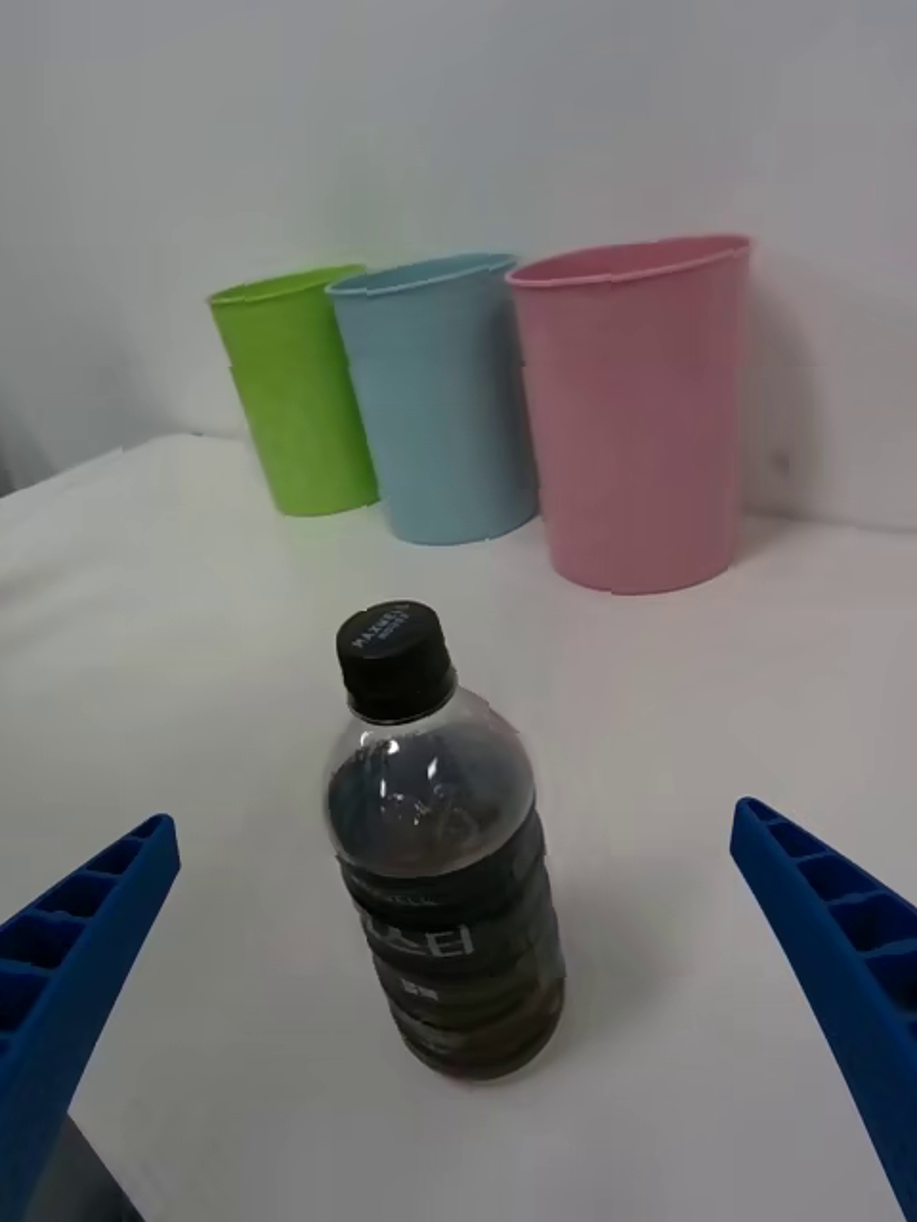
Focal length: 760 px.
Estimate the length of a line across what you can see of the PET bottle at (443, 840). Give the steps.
Physical span ≈ 6.7 cm
Endpoints: (336, 859), (541, 823)
Span in pixels = √((541 - 336)² + (859 - 823)²) = 208 px
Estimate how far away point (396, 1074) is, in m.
0.282
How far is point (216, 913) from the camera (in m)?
0.362
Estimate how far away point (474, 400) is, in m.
0.619
